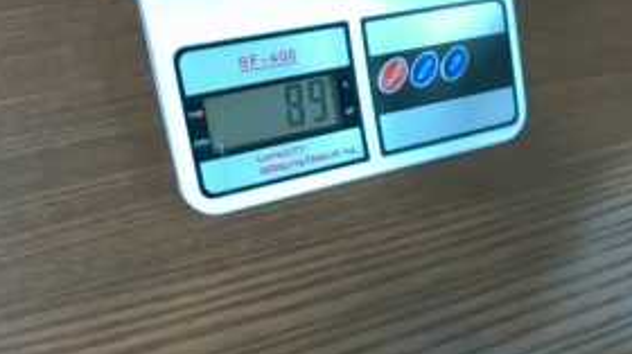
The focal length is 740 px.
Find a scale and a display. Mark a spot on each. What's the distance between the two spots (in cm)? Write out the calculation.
Scale: pixel (337, 64), depth ~ 28.3 cm
Display: pixel (283, 111), depth ~ 27.5 cm
Difference across the image ~ 2.7 cm
Depth difference = 28.3 - 27.5 = 0.8 cm
Total distance = sqrt(difference across the image**2 + depth difference**2) = sqrt(2.7**2 + 0.8**2) = 2.8 cm
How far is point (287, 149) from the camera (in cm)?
27.8
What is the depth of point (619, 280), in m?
0.36
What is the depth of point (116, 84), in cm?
26.8
